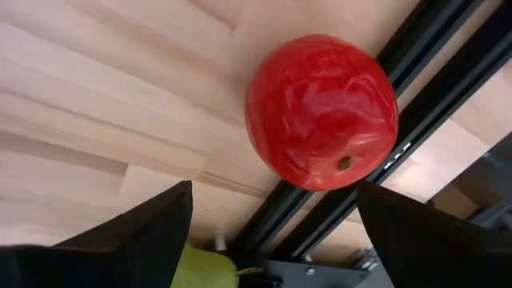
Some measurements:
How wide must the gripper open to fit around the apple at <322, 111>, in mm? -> About 76 millimetres across.
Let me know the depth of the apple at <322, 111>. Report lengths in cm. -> I'd say 11.0 centimetres.
